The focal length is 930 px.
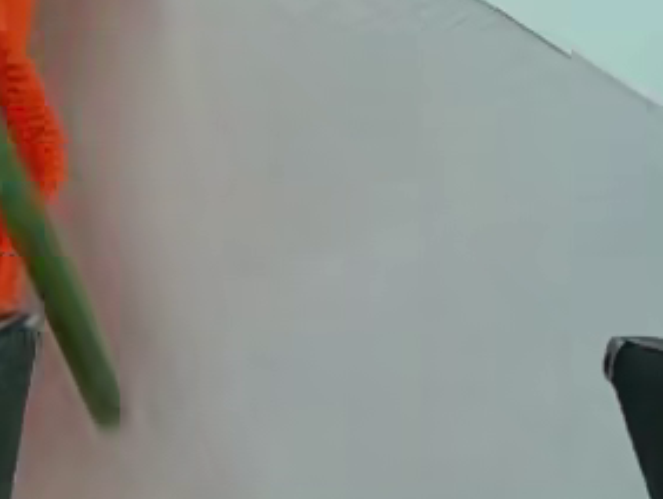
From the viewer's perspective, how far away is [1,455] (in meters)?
0.086

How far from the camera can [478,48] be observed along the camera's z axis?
35.0 cm

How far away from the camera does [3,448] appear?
0.283 feet

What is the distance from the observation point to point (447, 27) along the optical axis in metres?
0.356
